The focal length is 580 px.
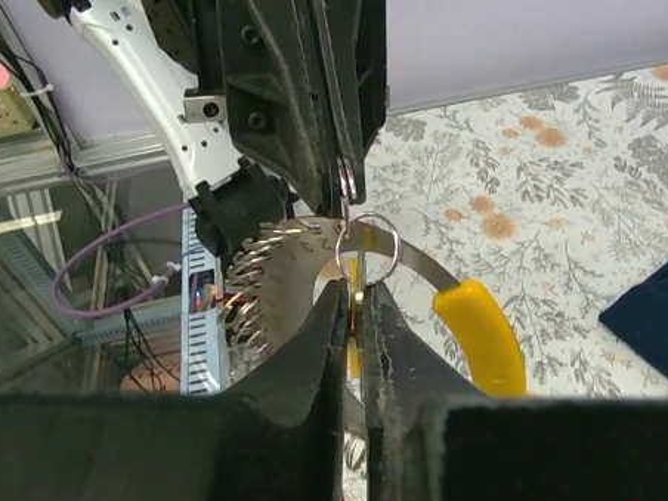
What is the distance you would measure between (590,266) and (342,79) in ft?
1.768

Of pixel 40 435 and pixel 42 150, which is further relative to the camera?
pixel 42 150

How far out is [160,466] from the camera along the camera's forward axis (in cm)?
3.3

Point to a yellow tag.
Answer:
[488, 333]

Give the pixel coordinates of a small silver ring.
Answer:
(396, 243)

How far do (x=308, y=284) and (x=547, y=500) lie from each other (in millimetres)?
123

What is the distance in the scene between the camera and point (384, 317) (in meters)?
0.114

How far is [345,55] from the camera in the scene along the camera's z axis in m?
0.162

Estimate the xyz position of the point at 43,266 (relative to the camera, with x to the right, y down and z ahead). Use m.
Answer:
(-0.426, 0.023, 0.868)

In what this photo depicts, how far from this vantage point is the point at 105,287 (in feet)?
2.399

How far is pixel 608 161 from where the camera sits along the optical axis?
71.5cm

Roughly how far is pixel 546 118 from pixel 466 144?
124 mm

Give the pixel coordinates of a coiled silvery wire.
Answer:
(271, 280)

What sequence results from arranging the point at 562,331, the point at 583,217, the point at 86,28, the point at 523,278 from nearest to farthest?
the point at 86,28 → the point at 562,331 → the point at 523,278 → the point at 583,217

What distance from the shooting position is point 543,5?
31.59 inches

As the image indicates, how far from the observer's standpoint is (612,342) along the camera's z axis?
21.93 inches

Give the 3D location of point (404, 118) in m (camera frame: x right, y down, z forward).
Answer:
(0.101, -0.189, 0.818)

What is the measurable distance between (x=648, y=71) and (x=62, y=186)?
2.875ft

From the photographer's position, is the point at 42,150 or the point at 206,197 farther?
the point at 42,150

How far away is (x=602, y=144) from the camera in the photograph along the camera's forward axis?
2.414 ft
